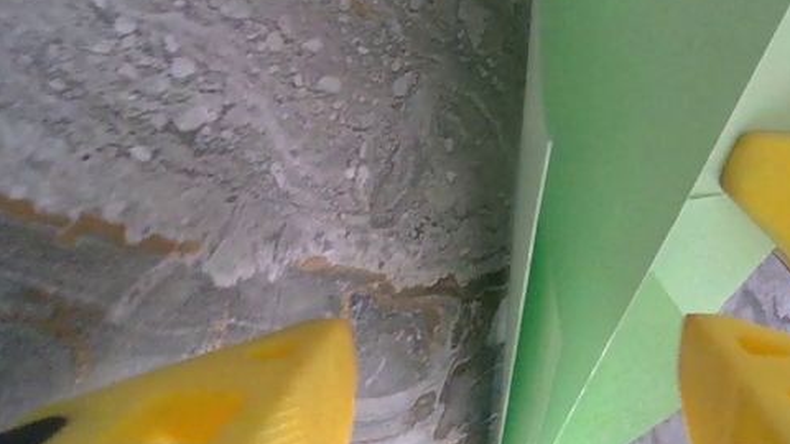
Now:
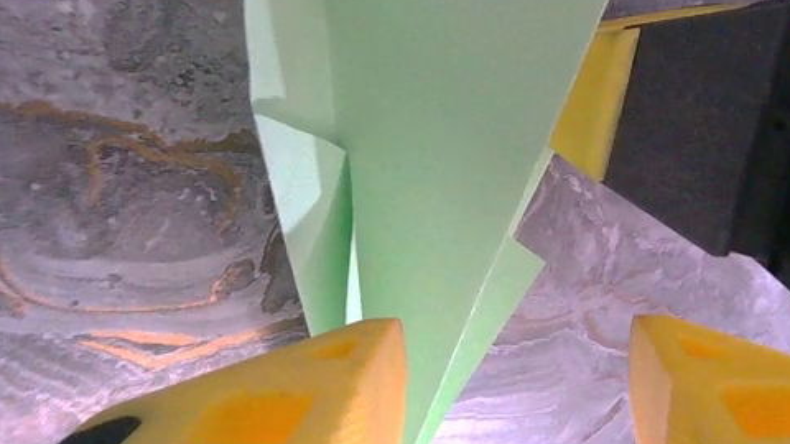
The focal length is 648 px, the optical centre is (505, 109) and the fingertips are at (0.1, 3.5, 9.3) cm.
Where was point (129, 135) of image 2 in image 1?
[372, 284]
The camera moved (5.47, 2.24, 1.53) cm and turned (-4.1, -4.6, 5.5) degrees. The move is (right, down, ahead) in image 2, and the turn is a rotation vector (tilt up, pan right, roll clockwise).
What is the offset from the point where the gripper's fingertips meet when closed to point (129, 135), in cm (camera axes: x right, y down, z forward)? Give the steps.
In image 1: (372, 284)
Lens distortion: small
Without the rotation = (372, 284) rotated by (4.1, 4.6, -5.5) degrees = (442, 242)
Parallax in x = 442 − 129 = 313 px
Pixels from centre = 442 − 505 = -63 px
Depth = (focal length × move right − pixels from centre × move ahead) ÷ parallax = (648 × 5.47 − (-63) × 1.53) ÷ 313 = (3544.56 − (-96.39)) ÷ 313 = 3640.95 ÷ 313 = 11.6 cm
Right of the camera = (x − centre x) × depth ÷ focal length = (129 − 505) × 11.6 ÷ 648 = -6.7 cm
Down from the camera = (y − centre y) × depth ÷ focal length = (135 − 109) × 11.6 ÷ 648 = 0.5 cm
Offset = (right, down, depth) − fingertips = (-6.7, 0.5, 11.6) − (0.1, 3.5, 9.3) = (-6.8, -3.0, 2.3) cm
If I closed now, would that point be between the fingertips? no
